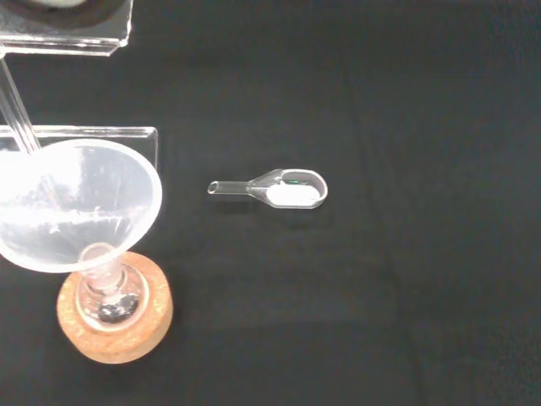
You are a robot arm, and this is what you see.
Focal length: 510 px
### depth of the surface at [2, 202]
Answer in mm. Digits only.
303

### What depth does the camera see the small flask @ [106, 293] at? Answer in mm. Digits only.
366

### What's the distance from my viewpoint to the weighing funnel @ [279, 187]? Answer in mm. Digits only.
483

